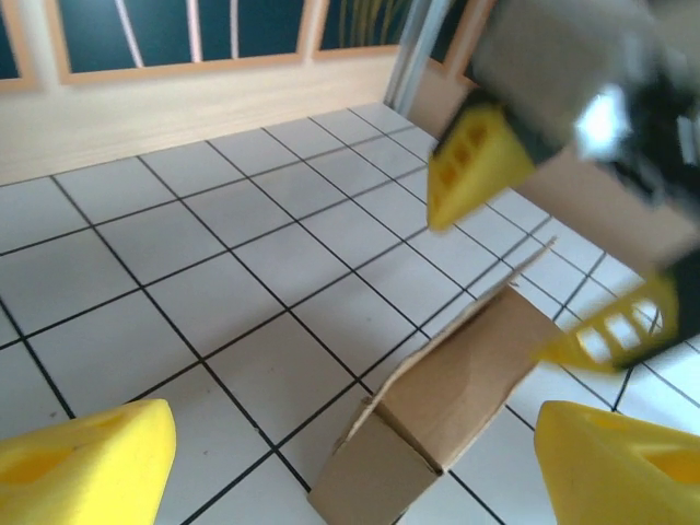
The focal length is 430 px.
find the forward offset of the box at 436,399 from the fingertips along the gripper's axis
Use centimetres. 10.3 centimeters
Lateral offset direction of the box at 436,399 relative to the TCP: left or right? Right
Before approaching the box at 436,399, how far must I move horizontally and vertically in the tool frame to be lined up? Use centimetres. Right 4.5 centimeters, down 9.2 centimeters
